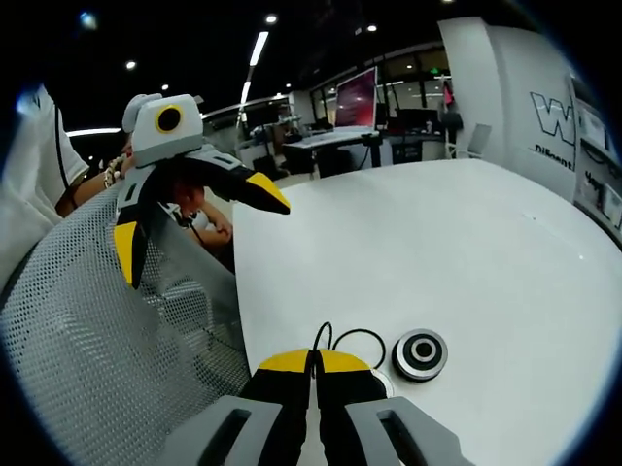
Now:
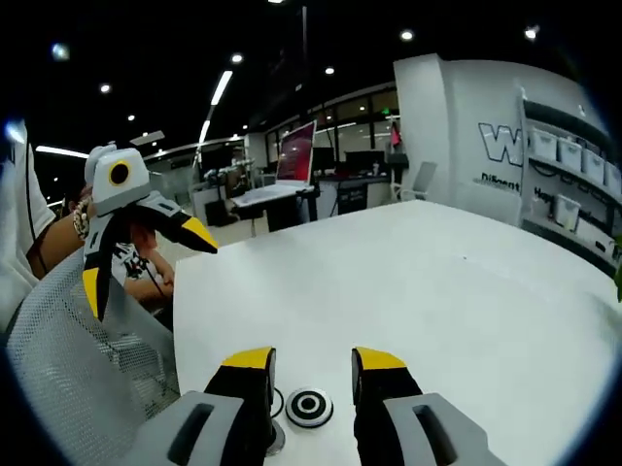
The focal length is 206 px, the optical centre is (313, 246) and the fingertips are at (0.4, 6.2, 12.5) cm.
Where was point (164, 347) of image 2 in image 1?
[224, 292]
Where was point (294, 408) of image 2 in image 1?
[407, 354]
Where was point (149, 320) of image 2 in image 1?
[209, 262]
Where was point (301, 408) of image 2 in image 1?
[416, 354]
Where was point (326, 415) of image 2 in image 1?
[440, 366]
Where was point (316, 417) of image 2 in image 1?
[430, 368]
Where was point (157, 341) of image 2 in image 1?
[216, 285]
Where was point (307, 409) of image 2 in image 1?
[422, 356]
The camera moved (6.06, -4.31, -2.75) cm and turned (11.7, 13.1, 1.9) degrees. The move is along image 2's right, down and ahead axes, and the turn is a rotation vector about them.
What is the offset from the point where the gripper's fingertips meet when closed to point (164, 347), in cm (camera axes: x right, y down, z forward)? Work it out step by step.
Match in image 1: (224, 292)
Lens distortion: too large to triangulate
Depth ≈ 21.9 cm
Right of the camera ≈ -22.1 cm
Down from the camera ≈ 14.9 cm
Offset = (right, down, depth) − fingertips = (-22.1, 14.9, 21.9) − (0.4, 6.2, 12.5) = (-22.5, 8.7, 9.4) cm
Is that point where the fingertips would close? no
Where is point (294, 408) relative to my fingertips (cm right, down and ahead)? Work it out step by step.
Match in image 1: (407, 354)
Lens distortion: too large to triangulate
Depth ≈ 14.4 cm
Right of the camera ≈ -1.7 cm
Down from the camera ≈ 14.7 cm
Offset = (right, down, depth) − fingertips = (-1.7, 14.7, 14.4) − (0.4, 6.2, 12.5) = (-2.1, 8.5, 1.9) cm
Is that point where the fingertips would close? no
